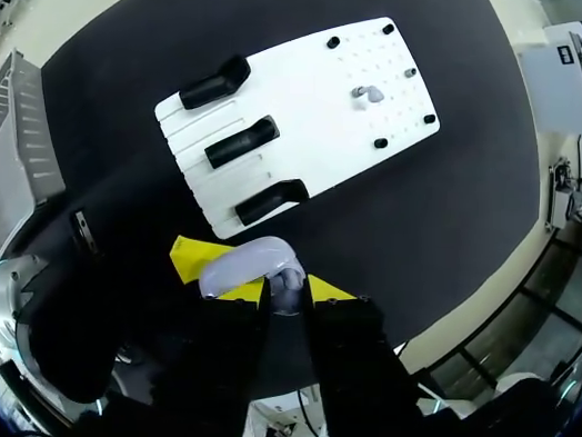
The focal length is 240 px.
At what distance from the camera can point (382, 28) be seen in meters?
0.19

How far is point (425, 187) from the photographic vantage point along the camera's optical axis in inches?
10.20

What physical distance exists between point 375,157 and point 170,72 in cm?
23.9

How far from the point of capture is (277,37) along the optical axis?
7.50 inches

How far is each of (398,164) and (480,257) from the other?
0.858 ft

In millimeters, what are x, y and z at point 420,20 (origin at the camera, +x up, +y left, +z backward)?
(262, -177, -195)

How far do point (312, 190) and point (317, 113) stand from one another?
0.08 meters

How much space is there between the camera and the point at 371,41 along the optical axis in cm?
19.8

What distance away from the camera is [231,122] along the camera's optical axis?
0.679ft

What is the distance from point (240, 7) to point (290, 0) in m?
0.06

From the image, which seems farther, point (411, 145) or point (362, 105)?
point (411, 145)

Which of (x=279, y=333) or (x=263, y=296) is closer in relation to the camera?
(x=263, y=296)

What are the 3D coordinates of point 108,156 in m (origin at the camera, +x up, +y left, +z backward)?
(0.063, 0.206, -0.198)

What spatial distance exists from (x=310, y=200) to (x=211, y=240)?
11.2cm

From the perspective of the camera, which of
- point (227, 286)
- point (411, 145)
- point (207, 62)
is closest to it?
point (227, 286)

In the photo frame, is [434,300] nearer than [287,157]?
No

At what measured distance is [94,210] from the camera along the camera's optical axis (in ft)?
0.69

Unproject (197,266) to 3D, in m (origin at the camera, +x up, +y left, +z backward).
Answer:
(-0.028, 0.053, -0.125)

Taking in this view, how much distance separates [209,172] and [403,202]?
221 millimetres

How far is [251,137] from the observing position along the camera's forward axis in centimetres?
19.3

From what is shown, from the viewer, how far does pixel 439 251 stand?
0.29 meters

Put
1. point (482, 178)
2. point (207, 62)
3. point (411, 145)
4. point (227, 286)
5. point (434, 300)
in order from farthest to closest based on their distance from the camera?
point (434, 300) > point (482, 178) > point (411, 145) > point (207, 62) > point (227, 286)

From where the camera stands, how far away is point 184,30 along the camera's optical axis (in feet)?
0.57
